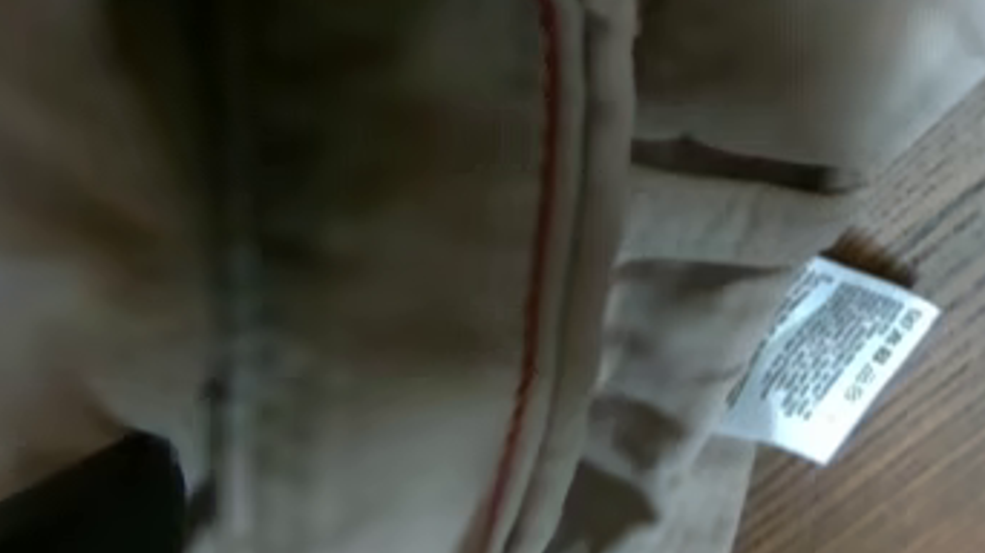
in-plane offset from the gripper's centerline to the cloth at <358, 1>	left by 3.9 centimetres, then up by 3.4 centimetres
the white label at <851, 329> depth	16.6 centimetres
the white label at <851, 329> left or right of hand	right
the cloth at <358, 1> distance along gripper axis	5.9 centimetres
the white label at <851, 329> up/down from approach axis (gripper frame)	down by 2.8 centimetres
